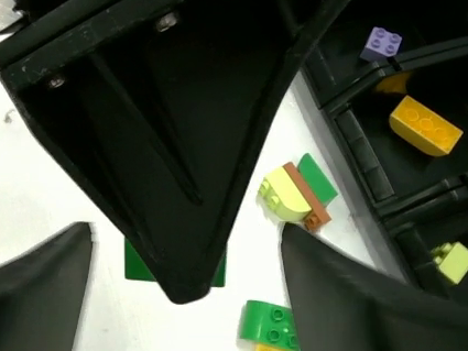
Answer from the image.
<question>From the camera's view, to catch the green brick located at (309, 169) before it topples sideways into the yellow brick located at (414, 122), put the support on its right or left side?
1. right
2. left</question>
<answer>1. right</answer>
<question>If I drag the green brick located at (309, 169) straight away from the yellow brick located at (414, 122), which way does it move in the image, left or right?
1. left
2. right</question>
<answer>1. left</answer>
